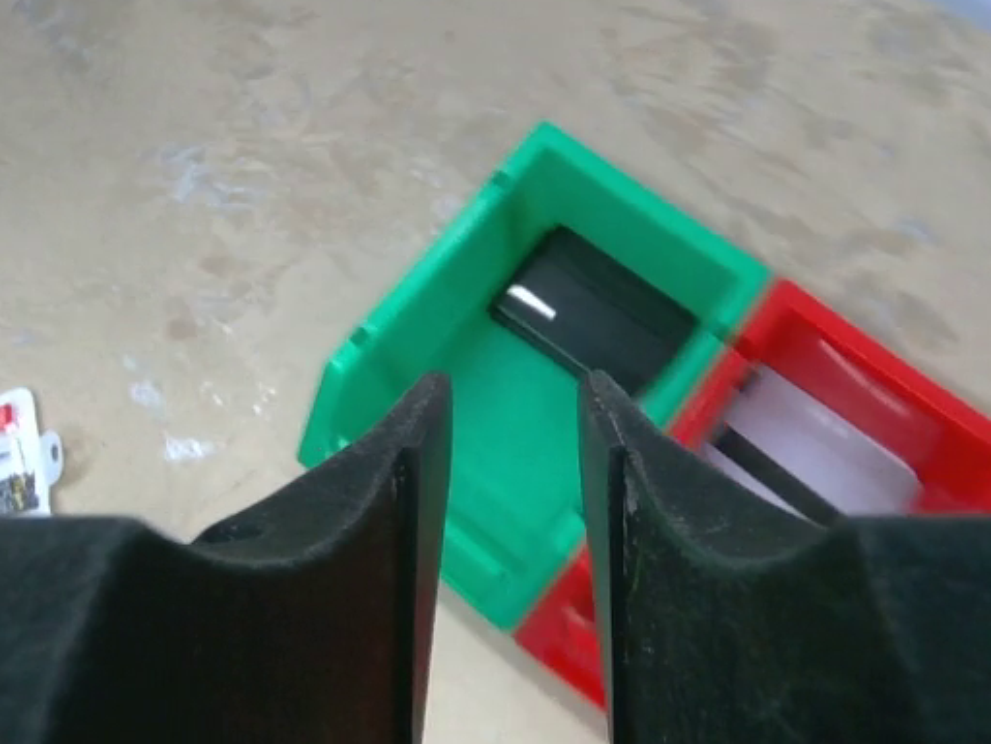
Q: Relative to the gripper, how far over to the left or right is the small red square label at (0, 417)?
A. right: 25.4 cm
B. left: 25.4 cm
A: B
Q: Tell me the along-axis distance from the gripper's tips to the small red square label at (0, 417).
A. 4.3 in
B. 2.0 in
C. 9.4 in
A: A
